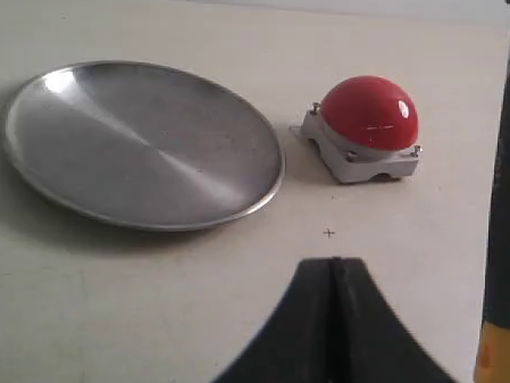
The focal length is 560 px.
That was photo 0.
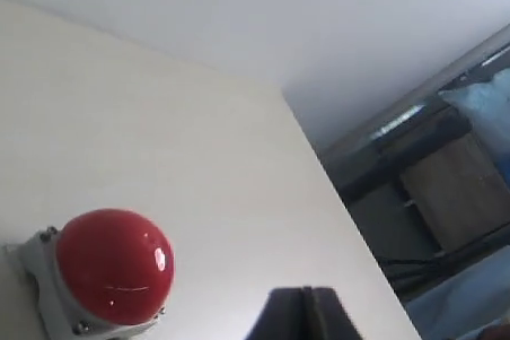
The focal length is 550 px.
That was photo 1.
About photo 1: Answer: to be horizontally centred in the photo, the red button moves right.
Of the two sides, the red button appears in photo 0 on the right.
